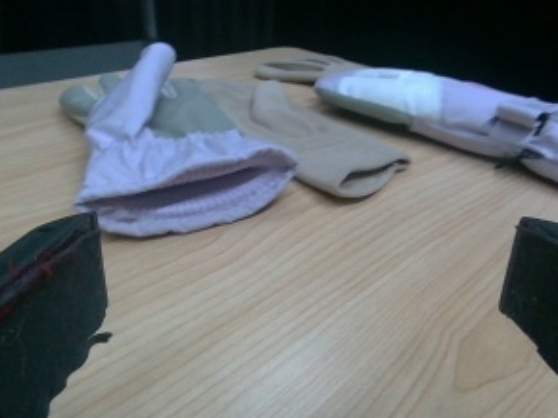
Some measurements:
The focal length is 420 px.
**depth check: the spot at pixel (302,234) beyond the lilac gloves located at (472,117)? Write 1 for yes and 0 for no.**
0

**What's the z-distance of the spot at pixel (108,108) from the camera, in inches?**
roughly 10.7 inches

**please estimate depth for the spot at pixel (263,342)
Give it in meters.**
roughly 0.164 meters

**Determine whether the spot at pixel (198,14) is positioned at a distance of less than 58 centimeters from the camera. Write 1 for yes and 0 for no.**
0

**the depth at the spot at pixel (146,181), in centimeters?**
roughly 20.6 centimeters

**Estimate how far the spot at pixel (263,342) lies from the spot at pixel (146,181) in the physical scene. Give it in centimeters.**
roughly 9.9 centimeters

